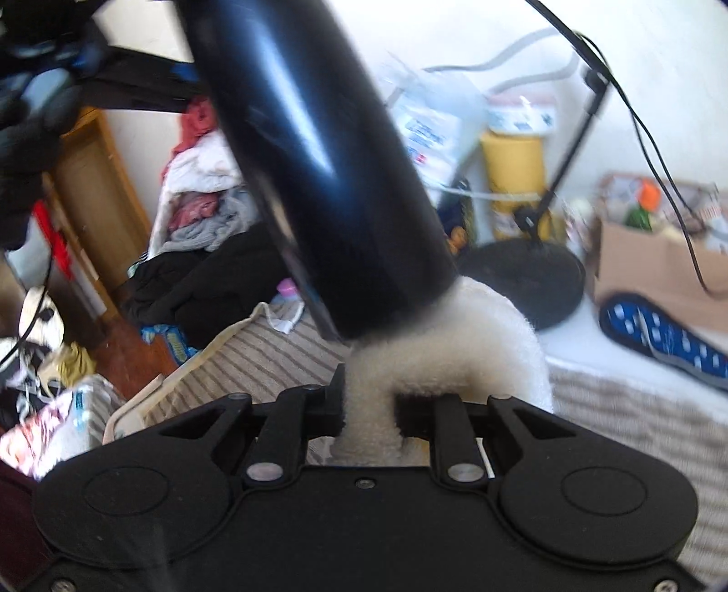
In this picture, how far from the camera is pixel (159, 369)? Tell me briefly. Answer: Approximately 74.1 inches.
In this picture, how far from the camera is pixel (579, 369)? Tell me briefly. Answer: Approximately 10.0 inches.
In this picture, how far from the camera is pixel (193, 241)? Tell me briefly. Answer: Approximately 21.5 inches.
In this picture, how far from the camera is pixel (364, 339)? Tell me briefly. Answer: Approximately 3.9 inches.
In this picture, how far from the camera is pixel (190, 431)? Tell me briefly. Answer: Approximately 2.8 inches.
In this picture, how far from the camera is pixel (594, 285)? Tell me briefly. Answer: Approximately 12.1 inches.
